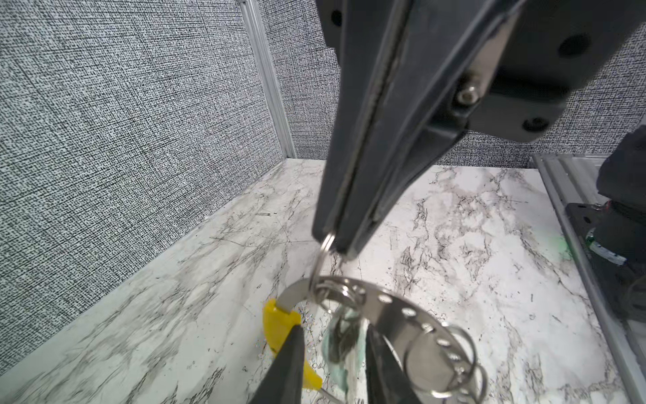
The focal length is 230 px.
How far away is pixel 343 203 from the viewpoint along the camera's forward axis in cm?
5.8

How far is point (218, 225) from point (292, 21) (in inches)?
21.79

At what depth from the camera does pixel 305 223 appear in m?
0.484

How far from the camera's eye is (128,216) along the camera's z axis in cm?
47.3

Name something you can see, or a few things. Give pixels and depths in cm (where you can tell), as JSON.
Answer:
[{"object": "keyring", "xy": [384, 307]}, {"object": "yellow sleeve", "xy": [279, 325], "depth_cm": 10.0}, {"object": "small split ring", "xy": [324, 253]}]

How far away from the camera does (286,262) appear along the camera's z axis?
15.85 inches

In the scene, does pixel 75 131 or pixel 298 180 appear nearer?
pixel 75 131

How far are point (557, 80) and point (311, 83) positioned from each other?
71.2 centimetres

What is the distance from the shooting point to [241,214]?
56.1 cm

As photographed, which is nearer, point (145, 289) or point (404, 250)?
point (404, 250)

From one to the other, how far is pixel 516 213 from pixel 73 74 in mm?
802

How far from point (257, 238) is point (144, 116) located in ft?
1.126

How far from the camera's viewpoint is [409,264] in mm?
353

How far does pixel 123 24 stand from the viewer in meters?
0.434

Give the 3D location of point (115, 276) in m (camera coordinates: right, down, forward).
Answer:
(-0.442, 0.129, 0.457)

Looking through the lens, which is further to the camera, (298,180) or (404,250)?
(298,180)

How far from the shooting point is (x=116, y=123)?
0.443 meters

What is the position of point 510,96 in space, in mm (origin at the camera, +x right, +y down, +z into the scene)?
(64, -38, 82)
